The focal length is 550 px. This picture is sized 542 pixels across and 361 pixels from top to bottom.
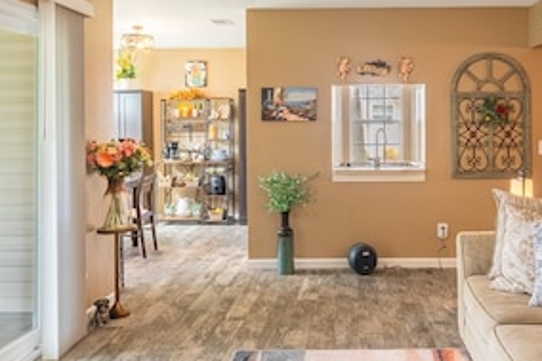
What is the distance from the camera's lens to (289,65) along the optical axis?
17.0 ft

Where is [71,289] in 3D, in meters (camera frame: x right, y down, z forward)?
(-1.19, 0.64, 3.69)

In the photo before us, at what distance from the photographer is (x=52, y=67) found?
348 cm

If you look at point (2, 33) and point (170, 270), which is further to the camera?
point (170, 270)

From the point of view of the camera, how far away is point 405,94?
5231 mm

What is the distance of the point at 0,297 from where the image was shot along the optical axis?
341 cm

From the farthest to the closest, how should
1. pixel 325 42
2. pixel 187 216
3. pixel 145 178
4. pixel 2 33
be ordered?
pixel 187 216 → pixel 145 178 → pixel 325 42 → pixel 2 33

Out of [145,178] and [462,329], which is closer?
[462,329]

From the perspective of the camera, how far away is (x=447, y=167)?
5063 millimetres

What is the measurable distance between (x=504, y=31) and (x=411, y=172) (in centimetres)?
161

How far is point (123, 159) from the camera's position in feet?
13.1

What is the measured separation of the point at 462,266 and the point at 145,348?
1.99 meters

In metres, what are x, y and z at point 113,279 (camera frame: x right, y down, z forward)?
(-1.13, 0.71, 4.41)

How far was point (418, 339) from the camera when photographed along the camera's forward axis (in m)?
3.54

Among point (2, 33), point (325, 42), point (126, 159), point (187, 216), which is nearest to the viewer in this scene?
point (2, 33)

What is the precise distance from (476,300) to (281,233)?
2.54m

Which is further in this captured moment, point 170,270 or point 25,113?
point 170,270

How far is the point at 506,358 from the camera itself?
2.20 m

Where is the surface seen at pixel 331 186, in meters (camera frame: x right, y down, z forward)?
(0.59, 0.04, 5.22)

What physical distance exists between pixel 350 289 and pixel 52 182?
2.44 meters

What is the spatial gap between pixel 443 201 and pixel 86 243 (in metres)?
3.06

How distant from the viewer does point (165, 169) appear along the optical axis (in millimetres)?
8207

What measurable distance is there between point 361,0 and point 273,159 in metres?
1.68
